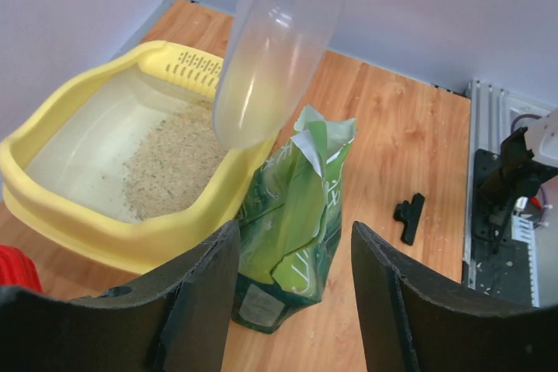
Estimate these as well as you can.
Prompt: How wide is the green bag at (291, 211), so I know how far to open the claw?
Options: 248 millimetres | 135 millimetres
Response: 135 millimetres

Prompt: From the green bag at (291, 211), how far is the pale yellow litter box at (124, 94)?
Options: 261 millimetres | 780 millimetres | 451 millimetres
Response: 451 millimetres

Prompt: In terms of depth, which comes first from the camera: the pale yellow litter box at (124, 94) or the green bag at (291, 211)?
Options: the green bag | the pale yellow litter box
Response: the green bag

